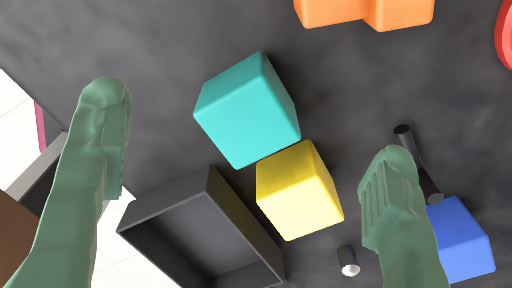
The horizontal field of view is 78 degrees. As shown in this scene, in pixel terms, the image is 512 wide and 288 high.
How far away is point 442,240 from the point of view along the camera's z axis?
0.860 ft

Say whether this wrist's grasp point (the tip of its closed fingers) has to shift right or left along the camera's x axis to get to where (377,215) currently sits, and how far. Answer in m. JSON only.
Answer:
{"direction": "right", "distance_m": 0.042}

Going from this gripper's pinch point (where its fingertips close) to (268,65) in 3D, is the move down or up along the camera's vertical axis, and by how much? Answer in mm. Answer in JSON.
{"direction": "up", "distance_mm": 50}

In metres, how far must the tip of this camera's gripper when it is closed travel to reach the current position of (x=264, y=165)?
0.123

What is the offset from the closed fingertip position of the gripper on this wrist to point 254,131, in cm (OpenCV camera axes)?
(0.0, -0.6, 5.9)

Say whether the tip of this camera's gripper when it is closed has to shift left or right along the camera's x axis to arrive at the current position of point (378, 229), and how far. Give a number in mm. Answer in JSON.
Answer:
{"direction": "right", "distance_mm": 43}

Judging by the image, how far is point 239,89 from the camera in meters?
0.181

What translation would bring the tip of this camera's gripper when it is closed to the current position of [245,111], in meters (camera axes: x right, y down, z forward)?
(-0.006, -0.018, 0.051)

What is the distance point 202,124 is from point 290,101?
0.221 feet

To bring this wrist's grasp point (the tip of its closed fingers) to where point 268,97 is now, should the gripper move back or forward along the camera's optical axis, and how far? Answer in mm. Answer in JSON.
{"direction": "forward", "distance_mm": 47}

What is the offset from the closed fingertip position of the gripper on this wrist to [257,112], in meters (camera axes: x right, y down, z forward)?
(0.001, -0.017, 0.052)

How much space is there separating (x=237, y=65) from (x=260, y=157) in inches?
2.54

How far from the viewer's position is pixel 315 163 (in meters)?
0.227

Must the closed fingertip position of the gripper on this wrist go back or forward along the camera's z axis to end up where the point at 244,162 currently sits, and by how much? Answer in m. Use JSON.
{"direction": "forward", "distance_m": 0.072}

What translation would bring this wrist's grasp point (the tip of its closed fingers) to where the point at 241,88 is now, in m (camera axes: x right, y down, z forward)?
(-0.008, -0.030, 0.044)

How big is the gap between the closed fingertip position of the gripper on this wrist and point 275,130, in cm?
6.0

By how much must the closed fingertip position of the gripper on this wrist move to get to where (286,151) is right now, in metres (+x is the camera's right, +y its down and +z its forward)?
(0.025, 0.007, 0.120)

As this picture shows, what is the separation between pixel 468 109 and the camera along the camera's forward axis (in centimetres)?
24.2

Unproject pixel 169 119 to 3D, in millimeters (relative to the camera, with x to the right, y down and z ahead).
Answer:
(-67, -19, 247)

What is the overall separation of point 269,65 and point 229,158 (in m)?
0.067
